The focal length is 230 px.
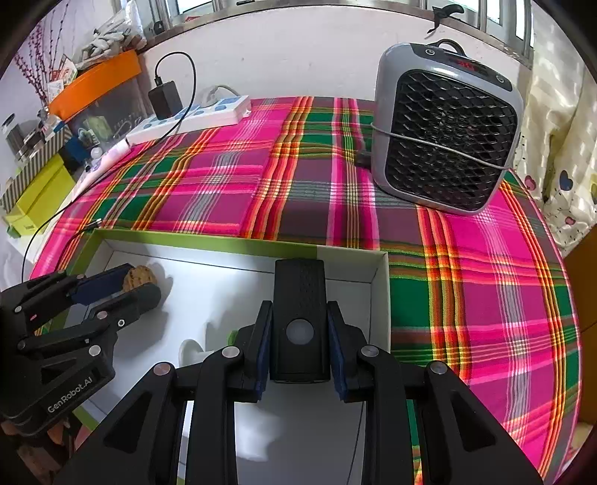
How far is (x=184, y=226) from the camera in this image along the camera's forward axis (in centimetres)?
18.5

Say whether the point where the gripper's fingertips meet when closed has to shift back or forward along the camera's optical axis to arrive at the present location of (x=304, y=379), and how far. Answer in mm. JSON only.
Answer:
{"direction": "back", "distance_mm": 38}

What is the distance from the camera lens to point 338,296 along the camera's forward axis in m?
0.138

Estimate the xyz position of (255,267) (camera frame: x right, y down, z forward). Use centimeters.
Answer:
(-2.7, 1.1, 14.7)

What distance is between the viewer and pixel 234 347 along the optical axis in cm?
8.0

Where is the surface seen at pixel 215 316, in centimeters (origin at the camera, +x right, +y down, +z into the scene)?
(-5.2, 4.2, 13.7)

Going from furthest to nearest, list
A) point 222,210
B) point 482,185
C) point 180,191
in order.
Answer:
point 180,191 → point 222,210 → point 482,185

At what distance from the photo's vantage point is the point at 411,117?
120mm

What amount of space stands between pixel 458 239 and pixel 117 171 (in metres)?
0.468

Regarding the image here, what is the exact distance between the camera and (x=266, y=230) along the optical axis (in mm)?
174

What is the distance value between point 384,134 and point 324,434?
193 mm

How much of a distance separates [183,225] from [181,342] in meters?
0.103

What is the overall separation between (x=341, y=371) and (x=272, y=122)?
318 mm

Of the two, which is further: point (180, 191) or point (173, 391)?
point (180, 191)

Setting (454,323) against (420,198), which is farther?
(420,198)

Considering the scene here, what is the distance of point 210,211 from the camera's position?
7.57 inches

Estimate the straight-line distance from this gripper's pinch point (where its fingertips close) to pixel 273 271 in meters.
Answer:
0.034

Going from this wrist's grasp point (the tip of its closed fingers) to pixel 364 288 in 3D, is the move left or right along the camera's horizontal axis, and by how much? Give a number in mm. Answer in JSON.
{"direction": "right", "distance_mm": 41}

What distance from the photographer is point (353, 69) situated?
34.4cm

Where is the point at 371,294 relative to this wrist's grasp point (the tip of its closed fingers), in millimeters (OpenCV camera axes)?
(45, -10, 5)

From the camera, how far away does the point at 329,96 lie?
1.320 ft

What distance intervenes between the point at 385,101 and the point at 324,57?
1.153ft

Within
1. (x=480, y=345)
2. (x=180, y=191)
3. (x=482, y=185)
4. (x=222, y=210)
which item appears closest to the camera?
(x=480, y=345)

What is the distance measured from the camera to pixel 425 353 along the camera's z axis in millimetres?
113

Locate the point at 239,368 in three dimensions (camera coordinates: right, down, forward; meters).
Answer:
(-0.021, 0.042, 0.073)

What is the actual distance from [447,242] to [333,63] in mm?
415
